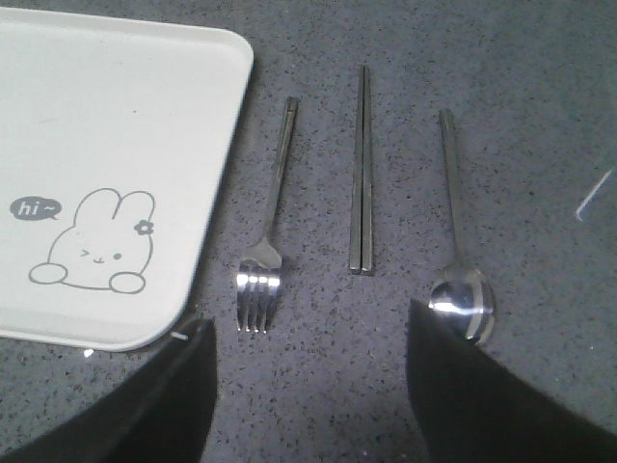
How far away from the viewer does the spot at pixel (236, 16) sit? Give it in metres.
0.423

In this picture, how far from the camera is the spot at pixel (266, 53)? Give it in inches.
15.6

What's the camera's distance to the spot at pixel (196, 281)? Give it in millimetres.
280

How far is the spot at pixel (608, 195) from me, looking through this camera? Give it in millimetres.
321

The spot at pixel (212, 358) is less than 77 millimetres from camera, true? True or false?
false

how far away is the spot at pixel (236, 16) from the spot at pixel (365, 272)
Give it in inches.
10.7

